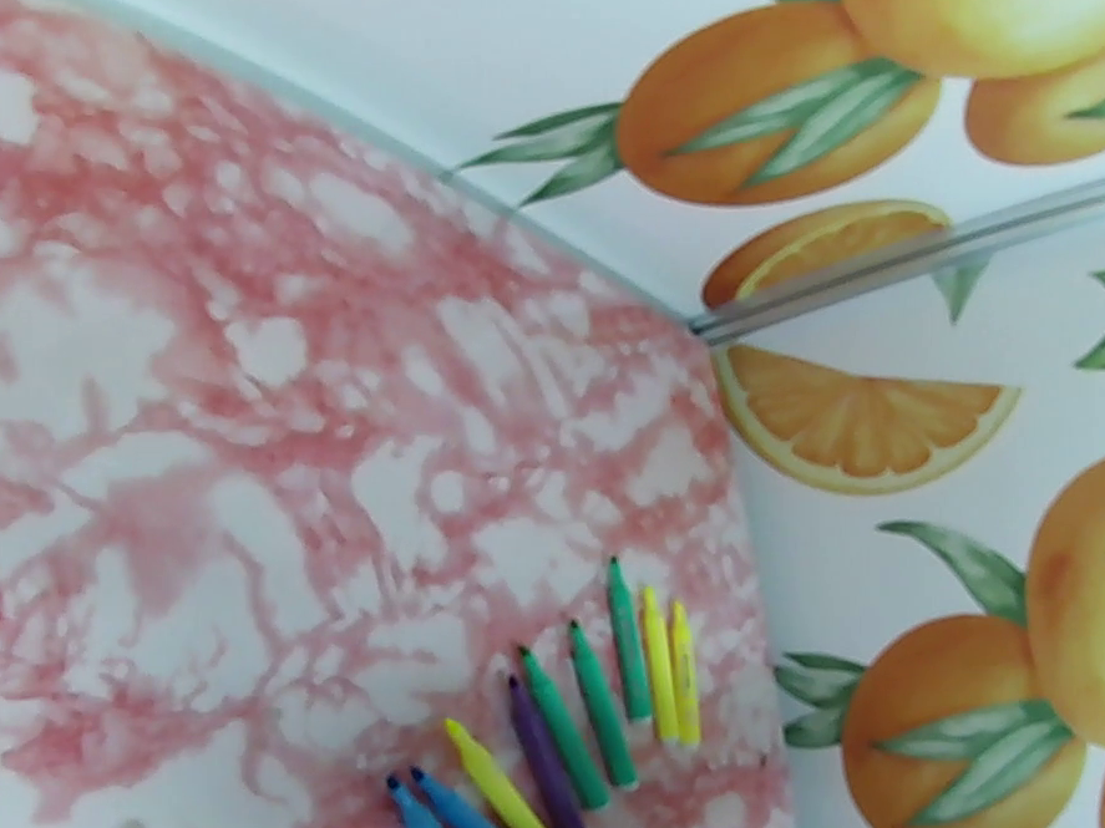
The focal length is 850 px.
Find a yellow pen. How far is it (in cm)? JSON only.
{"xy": [663, 696], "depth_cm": 60.7}
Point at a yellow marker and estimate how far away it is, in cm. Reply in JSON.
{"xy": [480, 766], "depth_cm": 42.9}
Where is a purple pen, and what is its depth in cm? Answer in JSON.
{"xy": [541, 753], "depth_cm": 47.7}
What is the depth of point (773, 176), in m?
0.663
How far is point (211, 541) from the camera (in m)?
0.339
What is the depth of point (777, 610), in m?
0.886
